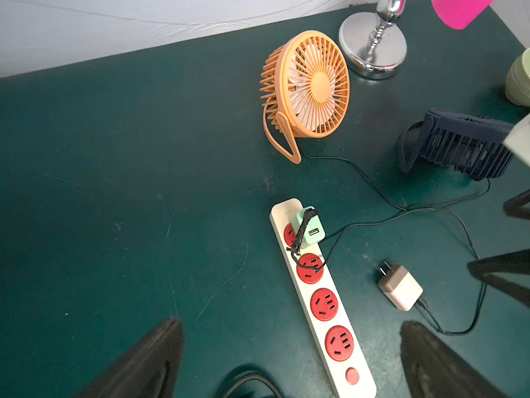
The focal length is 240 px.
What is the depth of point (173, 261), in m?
0.31
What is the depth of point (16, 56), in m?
0.34
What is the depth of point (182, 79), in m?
0.40
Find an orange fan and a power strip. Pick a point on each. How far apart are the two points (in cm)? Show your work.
Orange fan: pixel (306, 77), depth ≈ 31.1 cm
Power strip: pixel (336, 341), depth ≈ 28.5 cm
Difference across the image ≈ 31.4 cm
Depth difference = 31.1 - 28.5 = 2.6 cm
Distance = √(difference across the image² + depth difference²) = √(31.4² + 2.6²) = 31.5 cm
